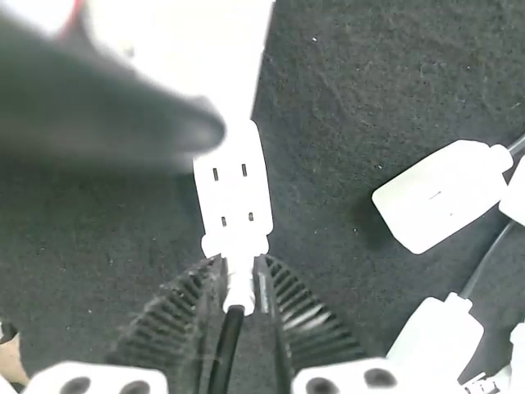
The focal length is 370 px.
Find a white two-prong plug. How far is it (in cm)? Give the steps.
Position in the image: (230, 174)
Edge pixels: (226, 132), (246, 315)
Apparent size = √((246 − 226)² + (315 − 132)²) = 184 px
Actual size ≈ 6.7 cm
Depth = focal length × actual size / apparent size = 370 × 6.7 / 184 = 13.5 cm
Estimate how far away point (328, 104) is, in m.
0.159
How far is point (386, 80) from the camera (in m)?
0.156
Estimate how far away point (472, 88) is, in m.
0.160
